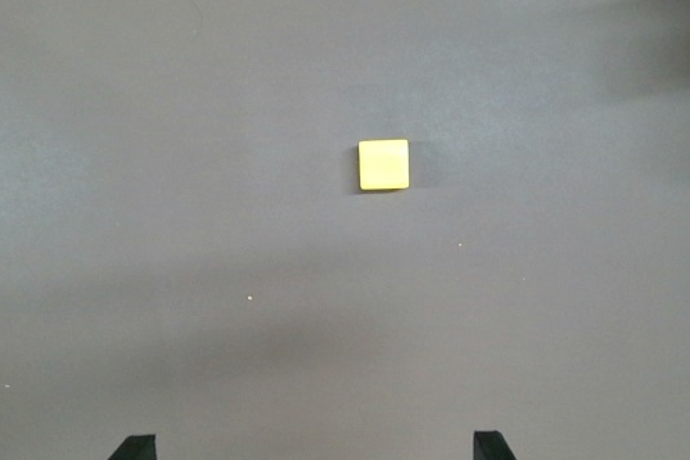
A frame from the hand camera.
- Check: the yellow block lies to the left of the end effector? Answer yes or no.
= no
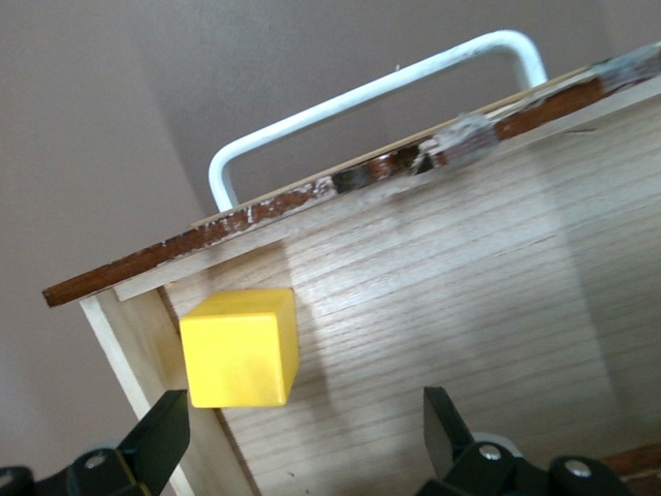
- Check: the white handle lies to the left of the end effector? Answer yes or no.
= no
